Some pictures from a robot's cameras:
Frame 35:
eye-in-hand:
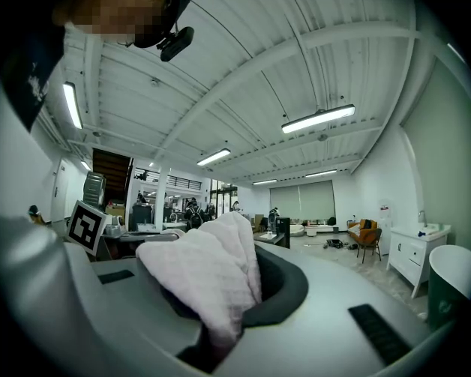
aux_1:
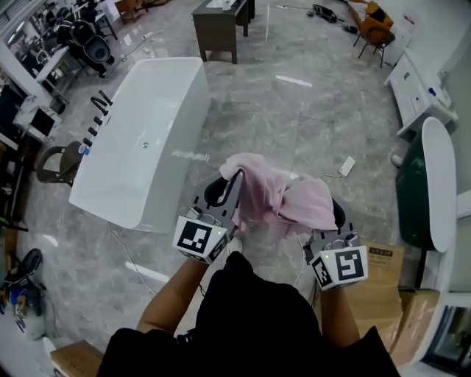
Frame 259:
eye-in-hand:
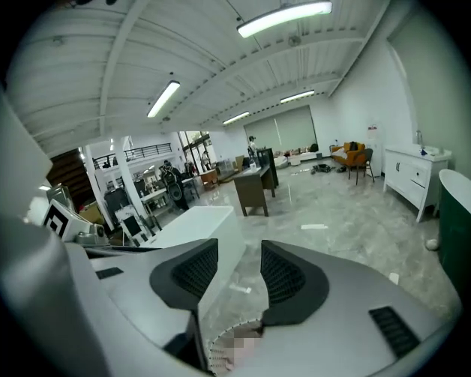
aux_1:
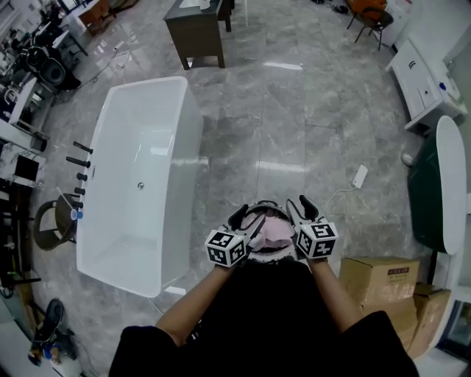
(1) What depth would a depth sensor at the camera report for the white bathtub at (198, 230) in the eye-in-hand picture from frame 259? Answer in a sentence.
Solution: In camera coordinates, the white bathtub at (198, 230) in the eye-in-hand picture from frame 259 has a depth of 1.08 m.
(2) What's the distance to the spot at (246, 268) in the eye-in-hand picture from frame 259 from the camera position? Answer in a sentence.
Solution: The spot at (246, 268) in the eye-in-hand picture from frame 259 appears at a camera distance of 1.05 m.
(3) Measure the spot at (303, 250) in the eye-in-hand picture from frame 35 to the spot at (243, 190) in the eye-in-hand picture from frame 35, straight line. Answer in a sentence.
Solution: As the crow flies, the spot at (303, 250) in the eye-in-hand picture from frame 35 to the spot at (243, 190) in the eye-in-hand picture from frame 35 is 4.19 m.
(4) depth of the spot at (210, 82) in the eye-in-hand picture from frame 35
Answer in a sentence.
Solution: The spot at (210, 82) in the eye-in-hand picture from frame 35 has a depth from the camera of 1.21 m.
